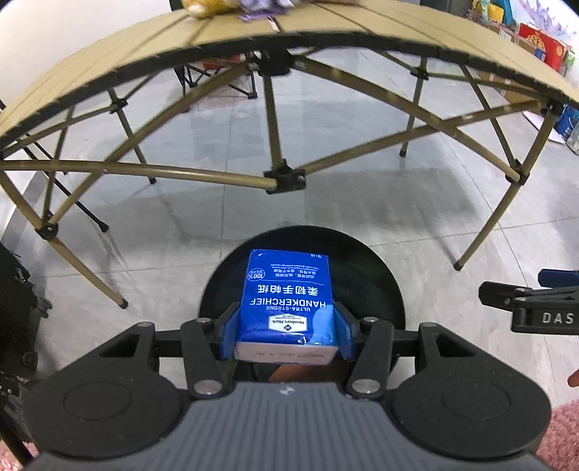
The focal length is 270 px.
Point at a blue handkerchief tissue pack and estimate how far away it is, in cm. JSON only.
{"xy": [287, 300], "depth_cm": 14.0}
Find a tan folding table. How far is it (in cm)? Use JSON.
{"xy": [253, 28], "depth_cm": 14.0}
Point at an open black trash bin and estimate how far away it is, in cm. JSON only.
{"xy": [372, 275], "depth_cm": 30.2}
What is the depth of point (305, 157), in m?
0.807
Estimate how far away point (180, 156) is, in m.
0.852
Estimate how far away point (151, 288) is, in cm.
58.3
